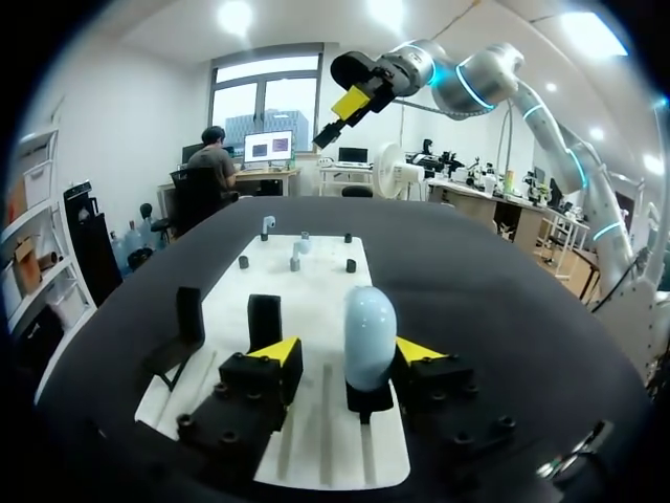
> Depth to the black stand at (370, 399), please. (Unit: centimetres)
Approximately 8.3 centimetres
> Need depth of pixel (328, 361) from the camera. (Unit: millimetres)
Approximately 129 millimetres
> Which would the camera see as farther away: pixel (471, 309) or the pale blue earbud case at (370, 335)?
Pixel (471, 309)
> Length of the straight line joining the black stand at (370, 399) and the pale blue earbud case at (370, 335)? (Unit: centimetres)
Approximately 3.1 centimetres
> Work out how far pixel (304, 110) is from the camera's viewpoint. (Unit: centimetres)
Approximately 231.1 centimetres
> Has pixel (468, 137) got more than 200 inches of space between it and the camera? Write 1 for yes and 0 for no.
0
